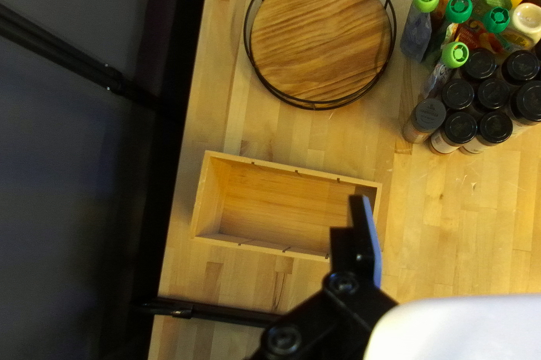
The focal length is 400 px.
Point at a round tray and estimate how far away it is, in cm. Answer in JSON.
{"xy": [319, 27], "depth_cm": 64.2}
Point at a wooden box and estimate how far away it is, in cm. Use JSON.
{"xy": [271, 204], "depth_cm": 63.9}
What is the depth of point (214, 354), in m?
0.633
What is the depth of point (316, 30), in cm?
64.2
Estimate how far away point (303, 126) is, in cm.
65.5
